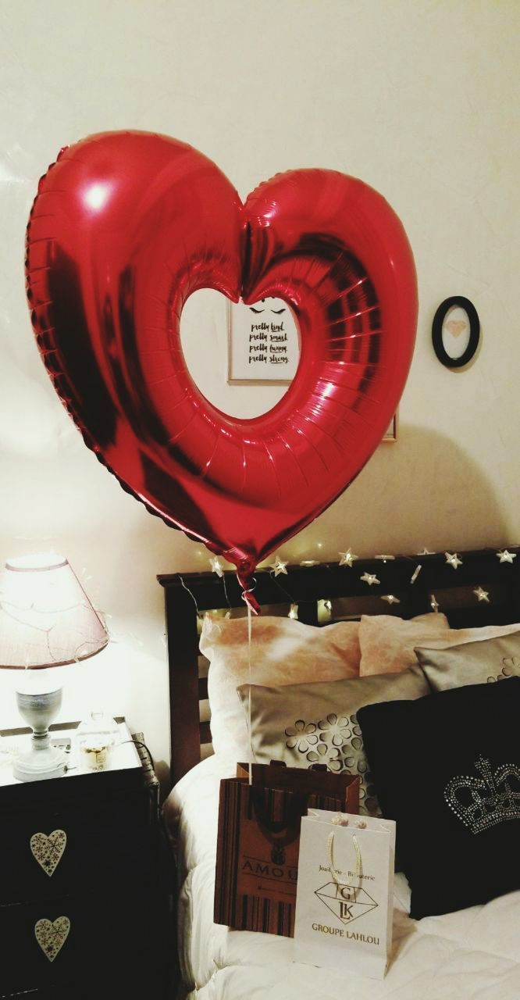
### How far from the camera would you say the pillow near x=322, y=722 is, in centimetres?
196.6 cm.

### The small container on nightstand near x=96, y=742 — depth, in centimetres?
That's 206.3 cm.

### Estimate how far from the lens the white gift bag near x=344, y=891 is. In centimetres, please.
I'd estimate 157.7 cm.

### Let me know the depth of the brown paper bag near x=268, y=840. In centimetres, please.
It's about 166.1 cm away.

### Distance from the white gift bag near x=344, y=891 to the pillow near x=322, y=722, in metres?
The distance is about 0.440 m.

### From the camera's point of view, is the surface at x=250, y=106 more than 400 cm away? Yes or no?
No

